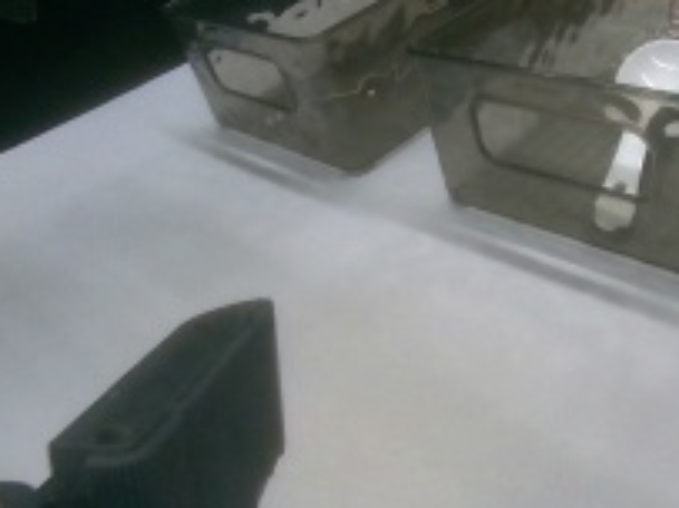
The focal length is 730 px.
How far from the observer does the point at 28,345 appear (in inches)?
13.98

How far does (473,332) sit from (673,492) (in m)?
0.10

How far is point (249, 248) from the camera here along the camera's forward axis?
1.200 feet

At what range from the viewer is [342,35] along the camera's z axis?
35.7 cm

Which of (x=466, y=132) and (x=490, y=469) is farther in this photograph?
(x=466, y=132)

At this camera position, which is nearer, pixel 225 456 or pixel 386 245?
pixel 225 456

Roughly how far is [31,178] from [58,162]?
2.0cm

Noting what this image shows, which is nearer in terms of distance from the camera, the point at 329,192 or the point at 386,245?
the point at 386,245

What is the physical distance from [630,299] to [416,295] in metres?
0.09

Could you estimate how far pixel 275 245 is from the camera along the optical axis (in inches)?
14.27

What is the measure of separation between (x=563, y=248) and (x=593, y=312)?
1.65 inches

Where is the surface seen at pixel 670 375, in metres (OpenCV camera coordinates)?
(0.109, 0.040, 0.224)

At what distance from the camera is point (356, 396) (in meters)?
0.26

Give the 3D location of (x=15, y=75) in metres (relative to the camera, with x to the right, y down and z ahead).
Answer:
(-0.428, -0.240, 1.093)

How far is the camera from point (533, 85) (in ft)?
0.85

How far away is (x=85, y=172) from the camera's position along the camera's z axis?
1.615 ft

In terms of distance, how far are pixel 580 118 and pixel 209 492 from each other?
0.699 feet

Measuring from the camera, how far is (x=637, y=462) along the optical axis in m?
0.20

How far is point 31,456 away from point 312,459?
0.12m

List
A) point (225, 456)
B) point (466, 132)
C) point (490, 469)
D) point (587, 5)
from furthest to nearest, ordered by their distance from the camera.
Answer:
point (587, 5), point (466, 132), point (490, 469), point (225, 456)

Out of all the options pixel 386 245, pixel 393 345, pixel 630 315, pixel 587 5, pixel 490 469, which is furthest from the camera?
pixel 587 5

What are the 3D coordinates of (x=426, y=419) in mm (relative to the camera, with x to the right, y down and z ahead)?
(30, 56, 245)

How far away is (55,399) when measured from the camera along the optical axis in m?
0.32
